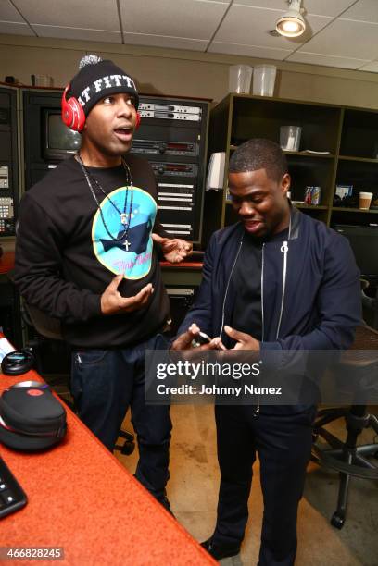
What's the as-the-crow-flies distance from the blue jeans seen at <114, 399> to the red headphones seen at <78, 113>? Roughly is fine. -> About 1.0 m.
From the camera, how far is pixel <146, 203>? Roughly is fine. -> Looks like 2.1 m.
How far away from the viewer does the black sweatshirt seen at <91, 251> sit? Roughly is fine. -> About 1.9 m.
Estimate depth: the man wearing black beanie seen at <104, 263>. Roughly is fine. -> Depth: 1.9 m.
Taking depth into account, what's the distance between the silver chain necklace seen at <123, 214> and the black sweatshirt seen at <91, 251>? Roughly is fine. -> Around 0.2 m, point to point.
